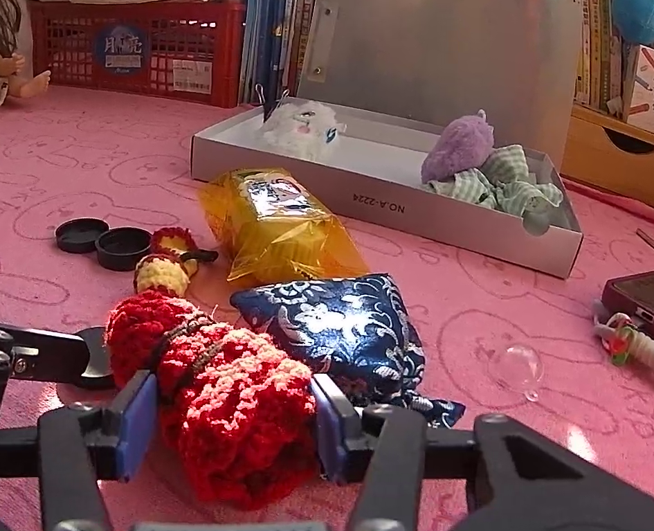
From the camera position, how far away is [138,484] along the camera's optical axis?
15.6 centimetres

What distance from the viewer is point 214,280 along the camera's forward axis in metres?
0.27

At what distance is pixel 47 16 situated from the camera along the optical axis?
0.66m

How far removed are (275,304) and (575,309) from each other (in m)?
0.21

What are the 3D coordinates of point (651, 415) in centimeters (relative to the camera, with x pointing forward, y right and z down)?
(22.5, 17.5, 7.7)

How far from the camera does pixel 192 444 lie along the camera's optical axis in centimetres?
13.8

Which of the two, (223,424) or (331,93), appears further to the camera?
(331,93)

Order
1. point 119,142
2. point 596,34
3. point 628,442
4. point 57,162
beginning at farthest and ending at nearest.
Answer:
point 596,34
point 119,142
point 57,162
point 628,442

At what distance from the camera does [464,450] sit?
8.9 cm

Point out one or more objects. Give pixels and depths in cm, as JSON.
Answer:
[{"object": "pink cloth", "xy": [606, 428], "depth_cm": 21.4}]

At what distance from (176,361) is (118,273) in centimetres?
12.9

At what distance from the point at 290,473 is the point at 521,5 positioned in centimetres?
55.2

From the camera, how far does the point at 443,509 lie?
0.17 meters

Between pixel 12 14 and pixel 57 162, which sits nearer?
pixel 57 162

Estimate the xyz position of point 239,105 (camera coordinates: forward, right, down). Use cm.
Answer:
(64.7, -11.0, -21.0)

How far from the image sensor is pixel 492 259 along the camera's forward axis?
349 millimetres

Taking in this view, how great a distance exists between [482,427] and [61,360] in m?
0.15

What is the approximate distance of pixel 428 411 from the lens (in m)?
0.18
